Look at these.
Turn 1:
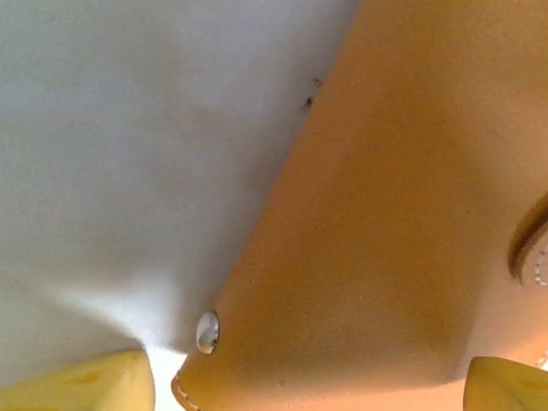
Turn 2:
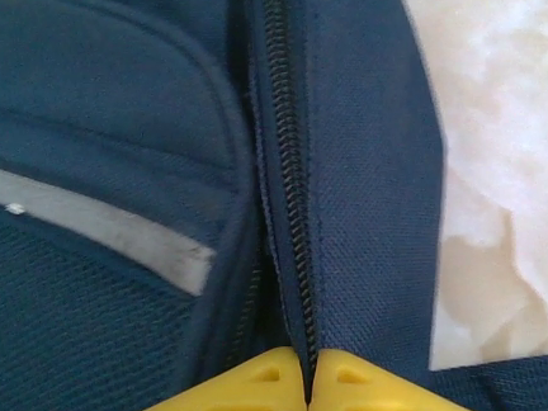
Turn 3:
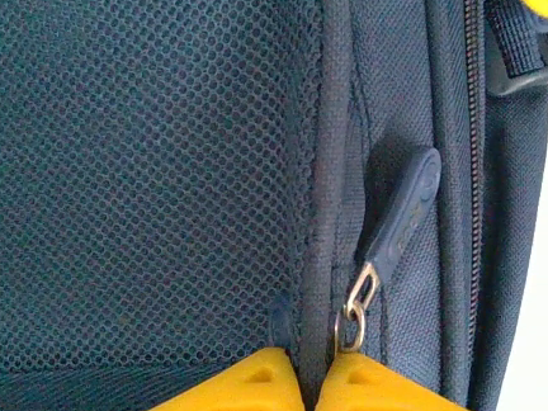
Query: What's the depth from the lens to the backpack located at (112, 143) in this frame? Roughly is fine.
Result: 12 cm
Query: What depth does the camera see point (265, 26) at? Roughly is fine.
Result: 11 cm
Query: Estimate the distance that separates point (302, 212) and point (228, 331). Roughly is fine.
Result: 4 cm
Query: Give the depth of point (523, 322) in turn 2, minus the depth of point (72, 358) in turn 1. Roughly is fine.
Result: 4 cm
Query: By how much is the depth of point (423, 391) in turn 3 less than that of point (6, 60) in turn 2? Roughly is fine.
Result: 8 cm
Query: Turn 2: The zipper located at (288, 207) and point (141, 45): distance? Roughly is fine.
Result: 7 cm
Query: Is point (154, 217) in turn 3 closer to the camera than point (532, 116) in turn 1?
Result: no
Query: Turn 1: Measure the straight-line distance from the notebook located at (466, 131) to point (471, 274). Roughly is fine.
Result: 3 cm
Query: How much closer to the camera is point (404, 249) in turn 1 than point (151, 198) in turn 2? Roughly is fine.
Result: 5 cm
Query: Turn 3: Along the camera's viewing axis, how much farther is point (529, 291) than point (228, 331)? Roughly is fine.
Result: 12 cm
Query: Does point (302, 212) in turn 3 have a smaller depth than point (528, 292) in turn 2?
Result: yes
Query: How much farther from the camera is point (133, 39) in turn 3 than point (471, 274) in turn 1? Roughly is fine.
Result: 3 cm
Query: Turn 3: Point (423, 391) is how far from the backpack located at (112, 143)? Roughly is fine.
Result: 9 cm
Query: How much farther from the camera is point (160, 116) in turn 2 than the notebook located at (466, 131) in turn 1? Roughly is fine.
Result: 6 cm
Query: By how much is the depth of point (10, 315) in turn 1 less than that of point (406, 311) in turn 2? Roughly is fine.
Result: 4 cm
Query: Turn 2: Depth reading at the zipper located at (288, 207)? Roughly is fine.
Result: 10 cm
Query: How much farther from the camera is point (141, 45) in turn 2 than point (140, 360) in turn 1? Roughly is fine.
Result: 5 cm
